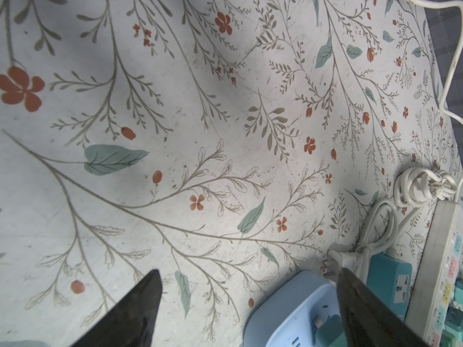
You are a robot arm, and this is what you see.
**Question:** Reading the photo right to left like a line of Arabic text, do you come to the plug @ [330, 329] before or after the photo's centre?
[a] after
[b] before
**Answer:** [b]

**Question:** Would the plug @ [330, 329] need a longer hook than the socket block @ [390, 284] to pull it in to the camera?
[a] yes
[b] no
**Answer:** [b]

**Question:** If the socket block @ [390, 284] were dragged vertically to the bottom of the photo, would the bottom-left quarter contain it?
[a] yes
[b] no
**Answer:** [b]

